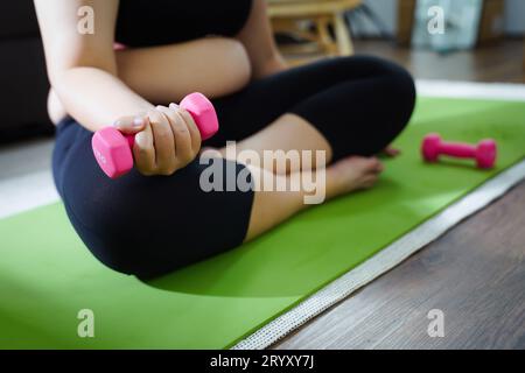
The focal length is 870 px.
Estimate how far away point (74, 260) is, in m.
1.44
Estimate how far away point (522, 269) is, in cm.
132.9
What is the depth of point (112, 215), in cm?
128.0
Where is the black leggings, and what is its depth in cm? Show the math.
Position in the image: (221, 217)
Endpoints: (81, 234), (410, 77)
Span in the image = sqrt((410 - 81)^2 + (234 - 77)^2) = 365 px
Actual span ≈ 58.0 cm
Depth = focal length * actual span / span in the image = 870 * 58.0 / 365 = 138.2 cm
